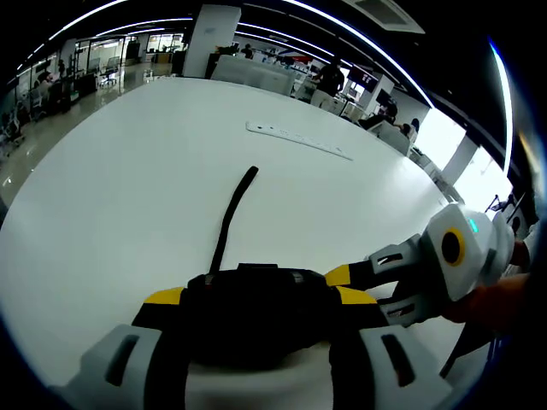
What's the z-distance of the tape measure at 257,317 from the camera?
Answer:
The distance between the lens and the tape measure at 257,317 is 71 mm.
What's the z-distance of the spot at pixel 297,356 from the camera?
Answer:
The distance between the lens and the spot at pixel 297,356 is 116 mm.
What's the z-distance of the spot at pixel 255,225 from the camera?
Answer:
The distance between the lens and the spot at pixel 255,225 is 202 mm.
